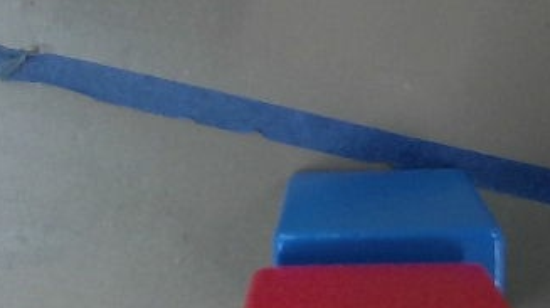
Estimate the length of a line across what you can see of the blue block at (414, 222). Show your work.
Real size ≈ 5.0 cm
Opposite edges: (281, 208), (500, 232)
Size in pixels = sqrt((500 - 281)^2 + (232 - 208)^2) = 220 px
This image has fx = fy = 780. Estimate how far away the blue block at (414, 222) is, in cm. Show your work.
Depth = focal length * real size / size in pixels = 780 * 5.0 / 220 = 17.7 cm
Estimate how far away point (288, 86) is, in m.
0.208
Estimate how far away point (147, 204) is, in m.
0.217
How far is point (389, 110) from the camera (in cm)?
20.9
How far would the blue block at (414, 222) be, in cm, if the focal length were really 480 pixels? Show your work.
Depth = focal length * real size / size in pixels = 480 * 5.0 / 220 = 10.9 cm
